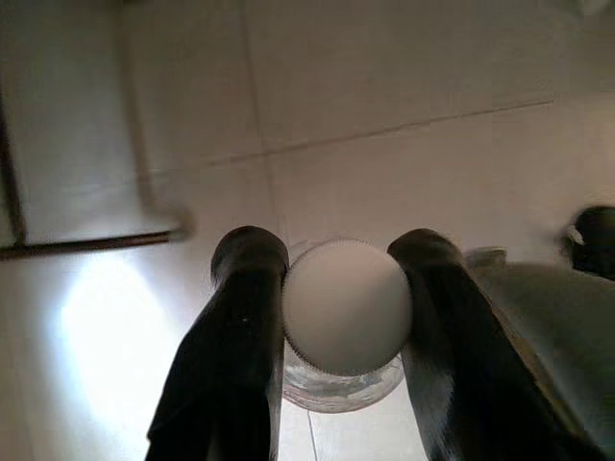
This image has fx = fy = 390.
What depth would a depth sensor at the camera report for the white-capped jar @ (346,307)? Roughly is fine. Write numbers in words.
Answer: Three inches.
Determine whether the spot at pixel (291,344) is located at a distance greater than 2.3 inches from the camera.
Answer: Yes.
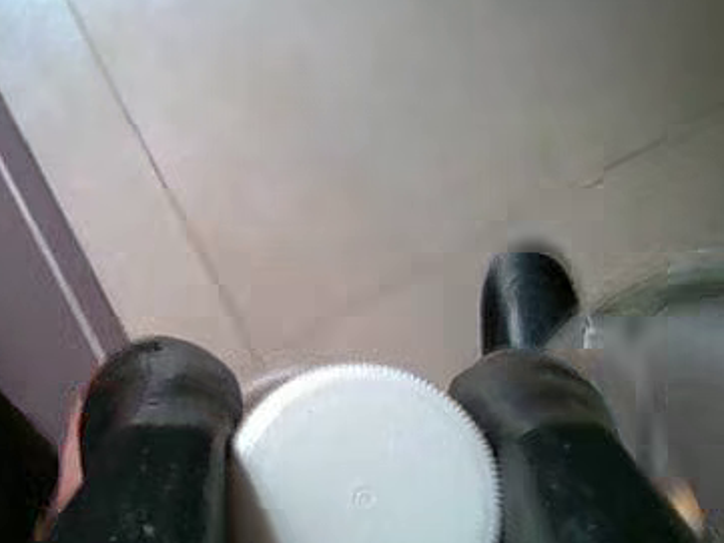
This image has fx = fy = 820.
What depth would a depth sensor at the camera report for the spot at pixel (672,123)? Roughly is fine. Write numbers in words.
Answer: Twenty-seven inches.
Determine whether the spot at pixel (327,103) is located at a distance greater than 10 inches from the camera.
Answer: Yes.
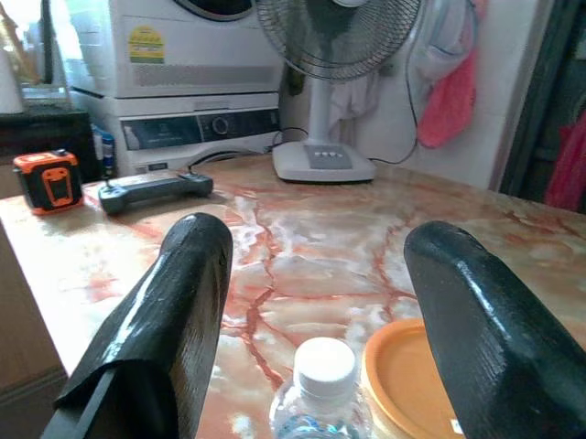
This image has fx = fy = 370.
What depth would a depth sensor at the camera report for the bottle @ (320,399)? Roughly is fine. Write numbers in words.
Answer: Seven inches.
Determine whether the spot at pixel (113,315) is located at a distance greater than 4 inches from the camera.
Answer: No.
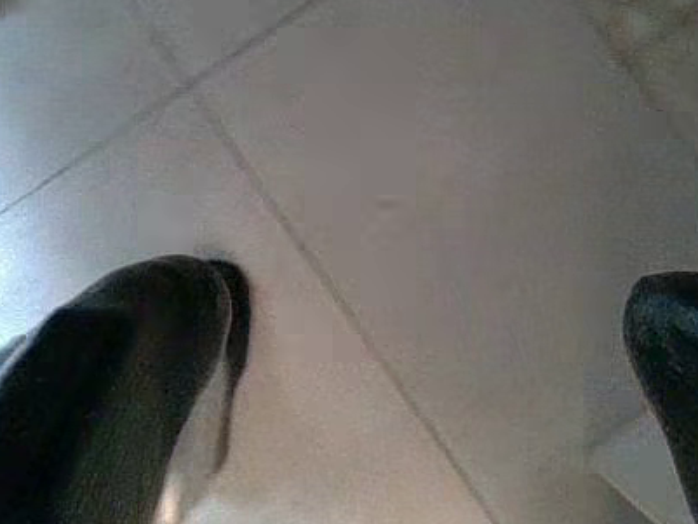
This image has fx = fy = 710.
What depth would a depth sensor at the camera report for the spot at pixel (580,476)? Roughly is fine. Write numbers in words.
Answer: Twenty-seven inches.
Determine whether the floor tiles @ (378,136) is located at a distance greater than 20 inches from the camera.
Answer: Yes.
